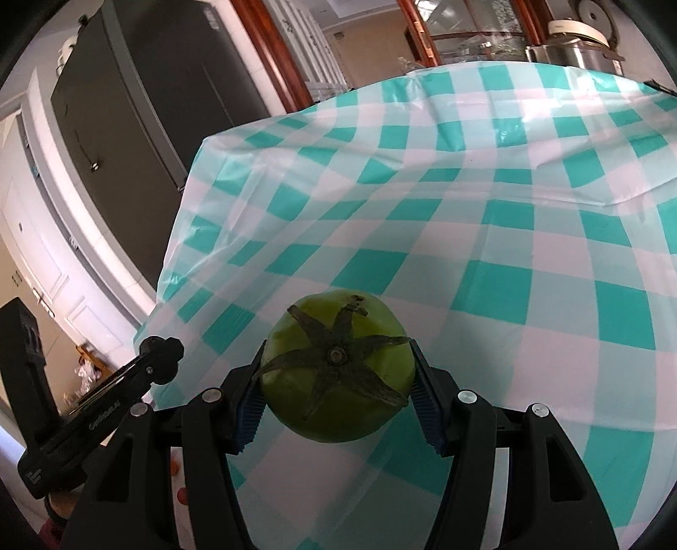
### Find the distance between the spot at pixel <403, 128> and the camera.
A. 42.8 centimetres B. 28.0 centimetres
A

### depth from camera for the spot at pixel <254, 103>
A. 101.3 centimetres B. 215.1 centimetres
A

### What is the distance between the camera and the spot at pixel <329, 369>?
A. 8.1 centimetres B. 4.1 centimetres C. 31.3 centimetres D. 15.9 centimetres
A

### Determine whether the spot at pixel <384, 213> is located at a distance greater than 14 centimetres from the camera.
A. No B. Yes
B

